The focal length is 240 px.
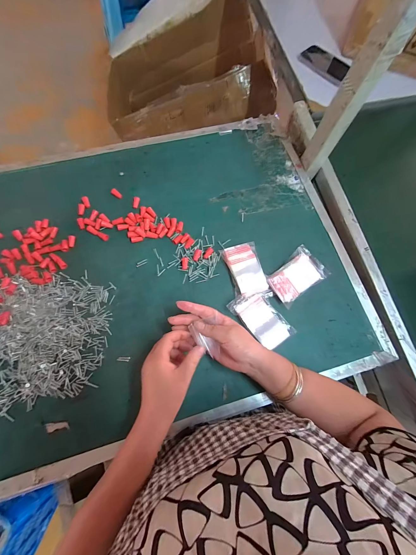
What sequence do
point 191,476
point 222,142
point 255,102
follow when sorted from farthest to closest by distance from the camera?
point 255,102
point 222,142
point 191,476

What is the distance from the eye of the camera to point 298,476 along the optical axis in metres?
0.204

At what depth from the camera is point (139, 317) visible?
0.436 metres

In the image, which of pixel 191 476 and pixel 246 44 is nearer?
pixel 191 476

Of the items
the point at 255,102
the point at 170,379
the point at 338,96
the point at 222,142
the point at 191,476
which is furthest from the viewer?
the point at 255,102

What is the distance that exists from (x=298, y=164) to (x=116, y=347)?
548 mm

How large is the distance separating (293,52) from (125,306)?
870 millimetres

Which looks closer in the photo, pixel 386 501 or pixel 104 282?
pixel 386 501

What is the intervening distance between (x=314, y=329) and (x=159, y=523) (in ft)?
1.156

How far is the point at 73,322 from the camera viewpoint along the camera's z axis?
1.394 feet

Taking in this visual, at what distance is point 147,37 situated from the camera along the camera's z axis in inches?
40.02

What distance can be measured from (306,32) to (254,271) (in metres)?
0.785

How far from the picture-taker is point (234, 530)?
19.0cm

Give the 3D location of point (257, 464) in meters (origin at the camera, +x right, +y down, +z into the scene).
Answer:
(0.046, 0.174, 0.224)

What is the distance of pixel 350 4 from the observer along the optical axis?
0.741m

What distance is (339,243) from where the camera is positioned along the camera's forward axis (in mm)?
498

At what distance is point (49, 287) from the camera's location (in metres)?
0.440

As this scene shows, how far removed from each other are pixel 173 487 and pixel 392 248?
2.963 ft

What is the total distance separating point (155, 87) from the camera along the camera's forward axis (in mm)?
1191

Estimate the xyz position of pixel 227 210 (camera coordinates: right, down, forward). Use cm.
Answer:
(4.1, -14.3, 50.9)

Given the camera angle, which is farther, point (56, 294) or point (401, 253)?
point (401, 253)

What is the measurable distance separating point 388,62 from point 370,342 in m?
0.437

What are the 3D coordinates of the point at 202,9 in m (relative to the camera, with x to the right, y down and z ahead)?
(-0.023, -1.055, 0.943)
